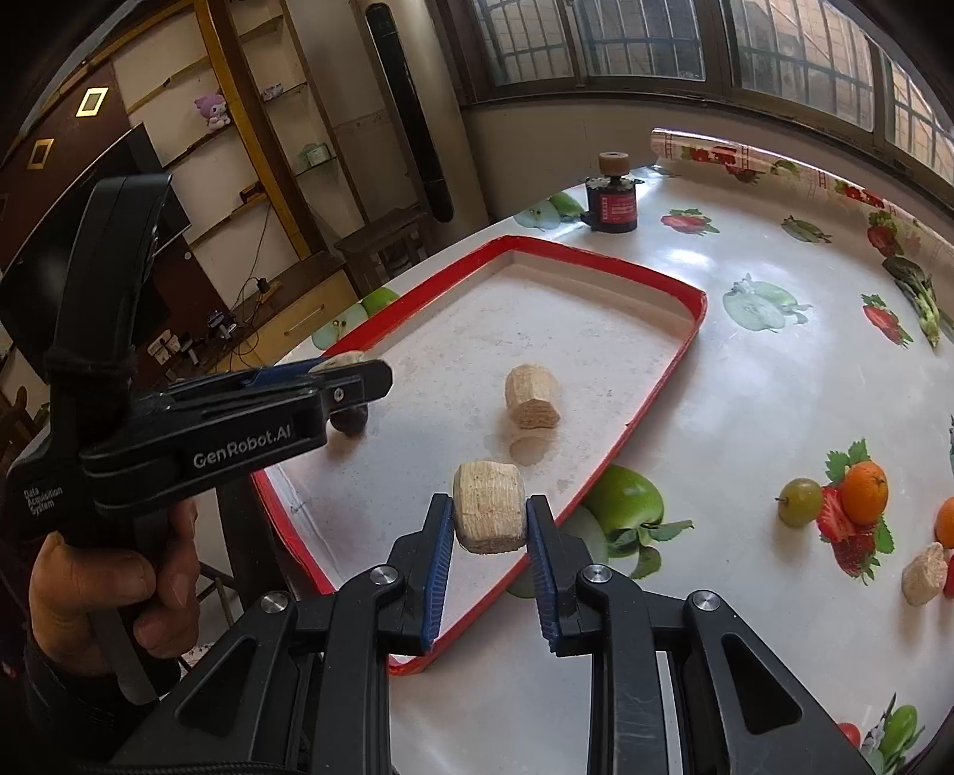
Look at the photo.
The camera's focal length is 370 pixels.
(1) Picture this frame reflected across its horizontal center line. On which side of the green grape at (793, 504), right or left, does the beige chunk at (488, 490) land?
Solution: Left
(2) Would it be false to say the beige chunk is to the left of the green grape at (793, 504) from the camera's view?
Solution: No
